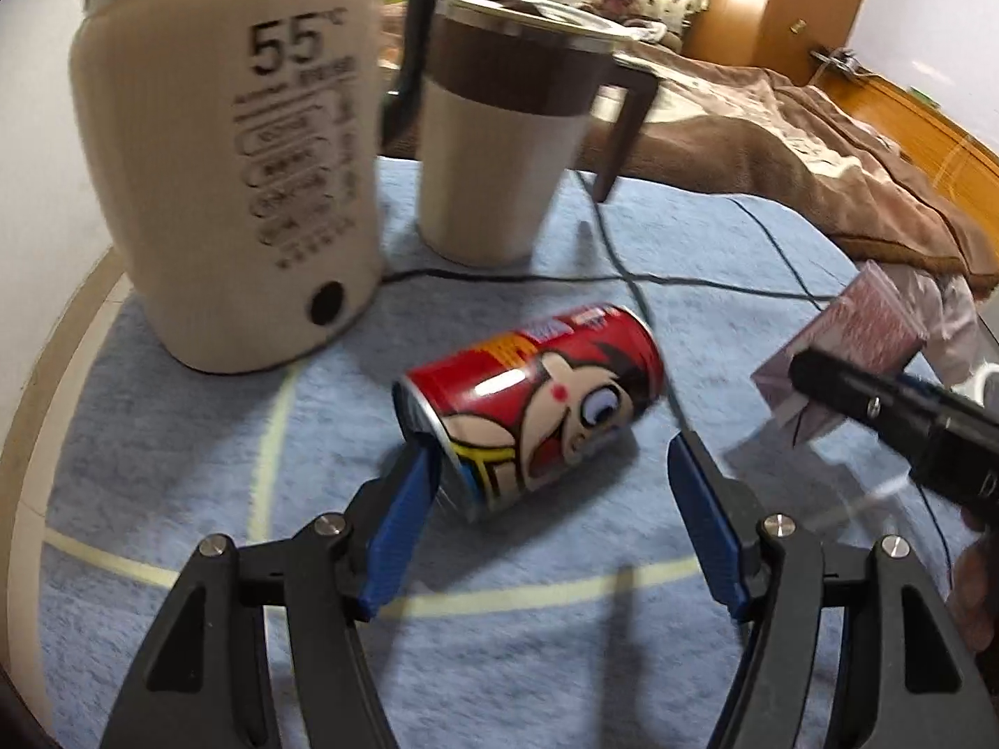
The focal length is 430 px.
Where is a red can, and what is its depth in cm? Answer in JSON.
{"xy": [521, 406], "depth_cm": 11.7}
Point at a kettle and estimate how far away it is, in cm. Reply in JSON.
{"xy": [280, 63], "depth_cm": 8.9}
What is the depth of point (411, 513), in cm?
9.1
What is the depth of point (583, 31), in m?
0.14
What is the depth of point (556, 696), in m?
0.10
